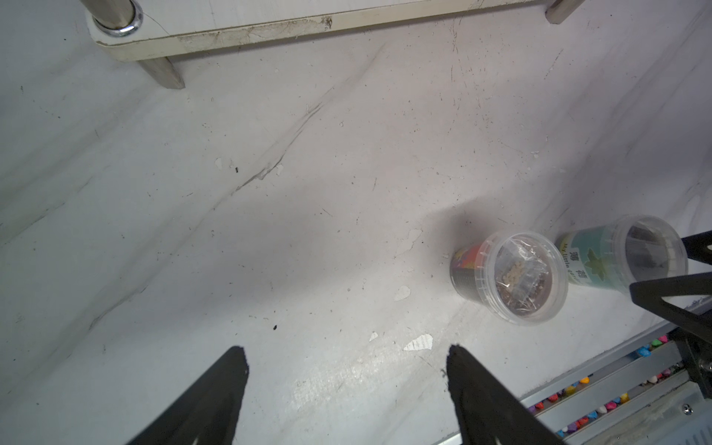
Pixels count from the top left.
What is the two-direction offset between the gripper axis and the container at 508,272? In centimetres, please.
Right by 12.3 centimetres / down by 3.4 centimetres.
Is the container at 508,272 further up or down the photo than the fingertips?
Up.
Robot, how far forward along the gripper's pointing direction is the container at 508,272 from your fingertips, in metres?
0.093 metres.
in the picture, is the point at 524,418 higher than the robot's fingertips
No.
